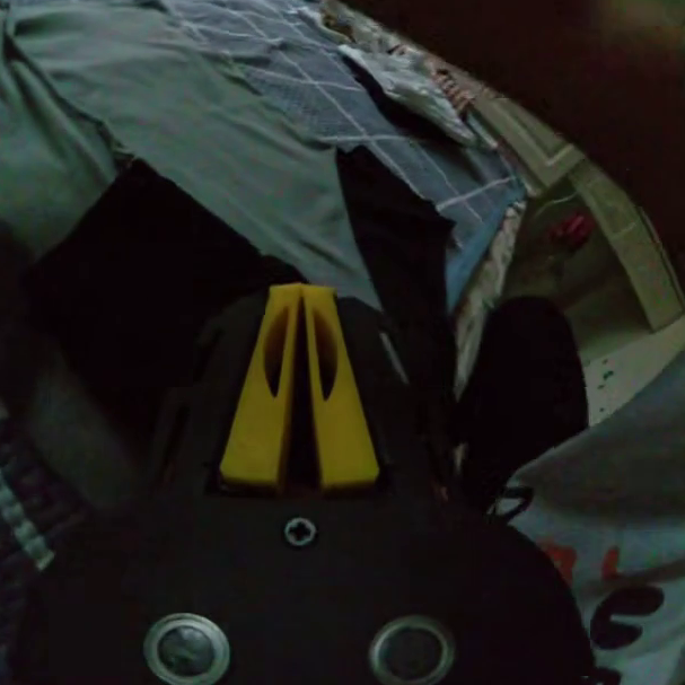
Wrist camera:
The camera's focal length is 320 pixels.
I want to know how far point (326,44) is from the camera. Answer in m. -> I'd say 0.66 metres.
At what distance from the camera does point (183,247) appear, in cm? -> That's 19 centimetres.
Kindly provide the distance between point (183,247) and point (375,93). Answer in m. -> About 0.74 metres.
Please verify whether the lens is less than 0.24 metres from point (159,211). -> yes
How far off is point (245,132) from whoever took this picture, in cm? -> Around 30 centimetres.
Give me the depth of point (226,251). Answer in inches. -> Around 8 inches.
